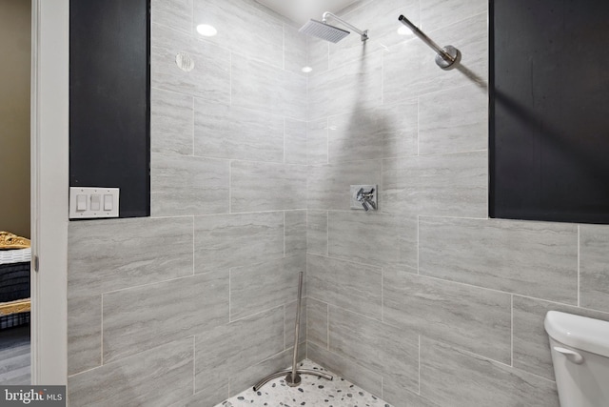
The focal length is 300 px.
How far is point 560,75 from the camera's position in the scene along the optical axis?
1.03m

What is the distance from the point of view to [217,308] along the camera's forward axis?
148 centimetres

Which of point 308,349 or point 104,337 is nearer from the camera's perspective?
point 104,337

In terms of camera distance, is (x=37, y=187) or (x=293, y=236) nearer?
(x=37, y=187)

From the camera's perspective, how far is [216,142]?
1473 mm

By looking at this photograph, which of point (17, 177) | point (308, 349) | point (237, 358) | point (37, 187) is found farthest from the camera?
point (17, 177)

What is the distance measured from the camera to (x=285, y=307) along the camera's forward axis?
5.86 feet

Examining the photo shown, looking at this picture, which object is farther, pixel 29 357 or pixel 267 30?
pixel 29 357

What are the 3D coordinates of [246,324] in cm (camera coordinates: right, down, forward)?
(-31, 64, 160)

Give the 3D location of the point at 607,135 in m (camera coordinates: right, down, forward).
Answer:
(0.94, -0.21, 0.94)

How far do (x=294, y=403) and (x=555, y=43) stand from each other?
186 centimetres

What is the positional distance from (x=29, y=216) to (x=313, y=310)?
12.1 ft

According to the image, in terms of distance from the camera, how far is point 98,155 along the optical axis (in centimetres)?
114

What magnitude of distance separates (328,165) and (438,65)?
742mm

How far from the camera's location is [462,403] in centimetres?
125

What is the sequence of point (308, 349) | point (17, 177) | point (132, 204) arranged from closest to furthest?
point (132, 204) → point (308, 349) → point (17, 177)

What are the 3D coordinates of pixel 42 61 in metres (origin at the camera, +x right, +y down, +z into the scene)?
(-0.88, -0.48, 1.01)

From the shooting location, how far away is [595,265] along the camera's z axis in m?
0.96

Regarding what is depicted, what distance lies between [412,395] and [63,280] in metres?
1.53

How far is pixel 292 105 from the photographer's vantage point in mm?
1815

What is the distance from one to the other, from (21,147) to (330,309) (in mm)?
3891

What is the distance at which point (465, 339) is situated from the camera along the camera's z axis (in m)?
1.23

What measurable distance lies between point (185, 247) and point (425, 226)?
1093mm
